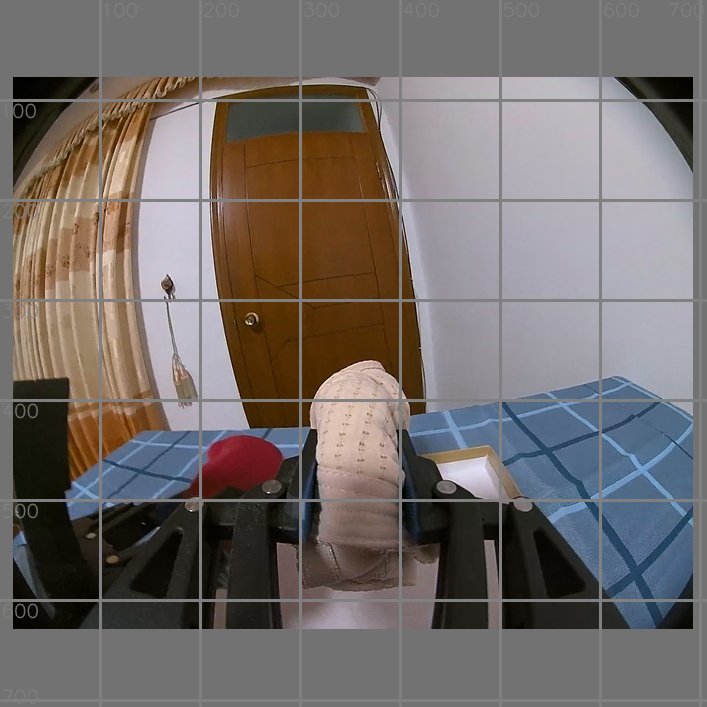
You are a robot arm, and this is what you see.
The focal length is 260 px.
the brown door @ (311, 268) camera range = 1067 millimeters.
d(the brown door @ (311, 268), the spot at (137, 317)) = 845 millimeters.
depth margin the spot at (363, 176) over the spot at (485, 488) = 796 millimeters.
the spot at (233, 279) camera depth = 989 millimeters.
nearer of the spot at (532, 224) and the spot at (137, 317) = The spot at (532, 224).
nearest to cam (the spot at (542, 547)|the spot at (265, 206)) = The spot at (542, 547).
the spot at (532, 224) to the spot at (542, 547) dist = 794 millimeters.
